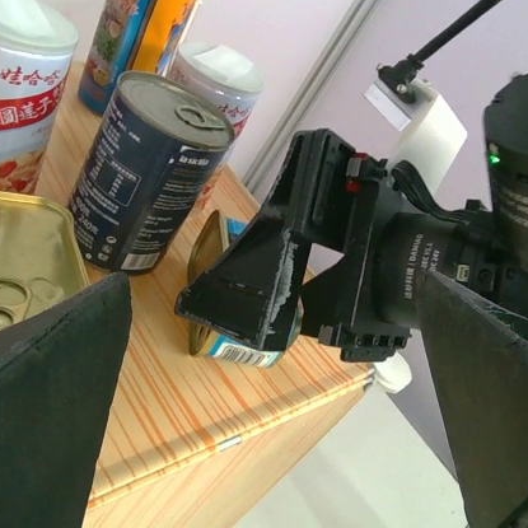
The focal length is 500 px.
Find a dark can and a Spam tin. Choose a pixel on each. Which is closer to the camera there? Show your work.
Dark can: at (162, 143), depth: about 26.6 cm
Spam tin: at (17, 264), depth: about 22.4 cm
Depths: 22.4 < 26.6
Closer: Spam tin
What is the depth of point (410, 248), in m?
0.213
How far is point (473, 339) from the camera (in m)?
0.106
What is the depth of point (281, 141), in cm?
102.5
